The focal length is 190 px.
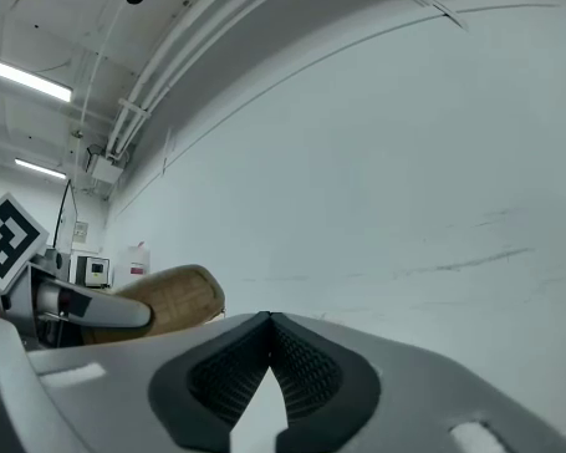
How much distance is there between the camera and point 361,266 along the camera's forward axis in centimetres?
55.1

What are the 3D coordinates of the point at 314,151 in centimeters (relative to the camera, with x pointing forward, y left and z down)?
(72.5, -12.7, -30.2)

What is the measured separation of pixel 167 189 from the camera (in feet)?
4.828

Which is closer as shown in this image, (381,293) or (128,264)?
(381,293)

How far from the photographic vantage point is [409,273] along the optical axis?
472 millimetres

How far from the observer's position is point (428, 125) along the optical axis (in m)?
0.495

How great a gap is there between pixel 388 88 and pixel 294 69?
0.584 metres

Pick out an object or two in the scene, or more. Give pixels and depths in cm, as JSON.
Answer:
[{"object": "case", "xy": [159, 298], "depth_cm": 17.1}]

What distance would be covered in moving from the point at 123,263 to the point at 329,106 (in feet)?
6.050

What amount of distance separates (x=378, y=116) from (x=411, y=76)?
0.773 feet

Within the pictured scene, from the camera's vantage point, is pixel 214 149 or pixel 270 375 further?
pixel 214 149

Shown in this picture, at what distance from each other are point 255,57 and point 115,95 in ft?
7.730

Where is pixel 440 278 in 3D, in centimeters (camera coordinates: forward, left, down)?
(42.2, -42.8, 13.9)

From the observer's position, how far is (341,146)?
2.171 feet

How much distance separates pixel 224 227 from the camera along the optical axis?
3.067 ft

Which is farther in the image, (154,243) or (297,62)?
(154,243)

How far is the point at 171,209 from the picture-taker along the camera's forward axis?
4.432 feet

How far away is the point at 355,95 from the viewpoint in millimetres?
661
